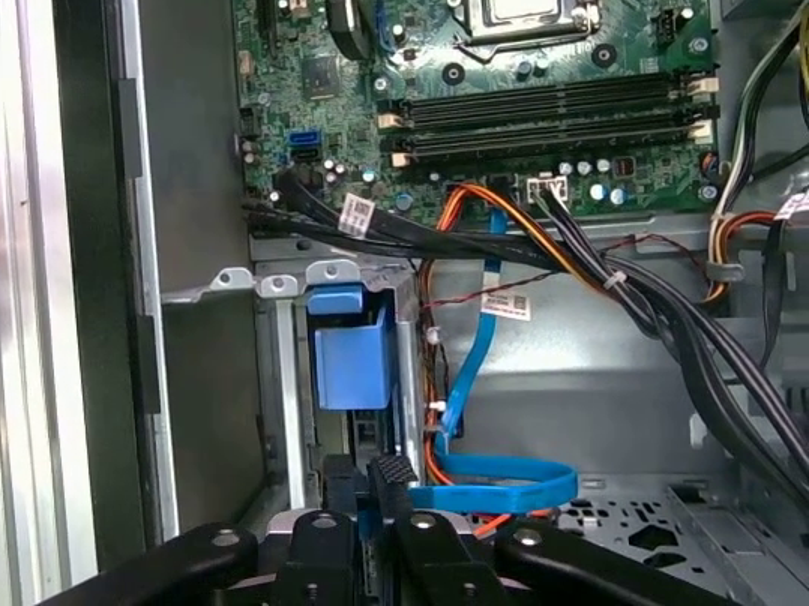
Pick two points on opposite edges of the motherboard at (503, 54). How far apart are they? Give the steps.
Real size: about 24.9 cm
Edges: (236, 54), (713, 54)
Apparent size = 713 - 236 = 477 px
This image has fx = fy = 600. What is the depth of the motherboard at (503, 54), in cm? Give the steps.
Depth = focal length * real size / apparent size = 600 * 24.9 / 477 = 31.3 cm
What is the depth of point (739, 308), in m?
0.287
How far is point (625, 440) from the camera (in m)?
0.323
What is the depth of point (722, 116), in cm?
29.7
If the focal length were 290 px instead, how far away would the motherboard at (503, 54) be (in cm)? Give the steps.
Depth = focal length * real size / apparent size = 290 * 24.9 / 477 = 15.1 cm
